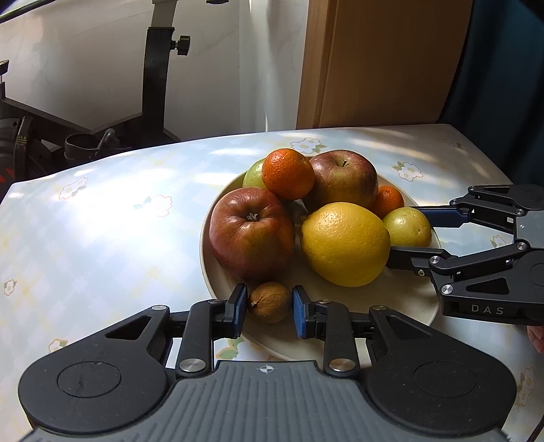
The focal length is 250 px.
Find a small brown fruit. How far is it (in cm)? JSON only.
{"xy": [269, 302], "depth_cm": 13.8}
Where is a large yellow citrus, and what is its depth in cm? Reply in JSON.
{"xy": [344, 244], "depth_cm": 14.9}
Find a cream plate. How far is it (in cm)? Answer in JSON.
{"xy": [218, 272], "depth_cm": 16.9}
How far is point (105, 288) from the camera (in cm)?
17.5
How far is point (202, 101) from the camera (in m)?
0.84
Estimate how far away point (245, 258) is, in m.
0.15
